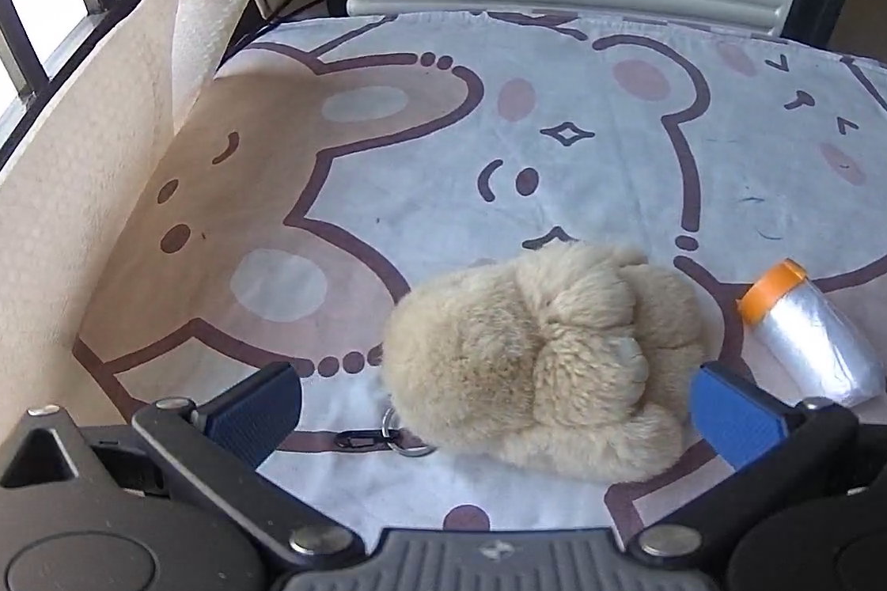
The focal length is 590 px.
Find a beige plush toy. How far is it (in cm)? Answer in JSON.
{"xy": [554, 348], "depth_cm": 23.4}
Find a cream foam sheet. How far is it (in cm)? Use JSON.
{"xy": [22, 239], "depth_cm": 21.9}
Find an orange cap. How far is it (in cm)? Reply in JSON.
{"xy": [774, 291], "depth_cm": 28.6}
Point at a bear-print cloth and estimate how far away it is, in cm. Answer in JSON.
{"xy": [576, 142], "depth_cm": 40.8}
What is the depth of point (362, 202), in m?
0.372
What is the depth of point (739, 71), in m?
0.466
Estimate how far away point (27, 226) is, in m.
0.223
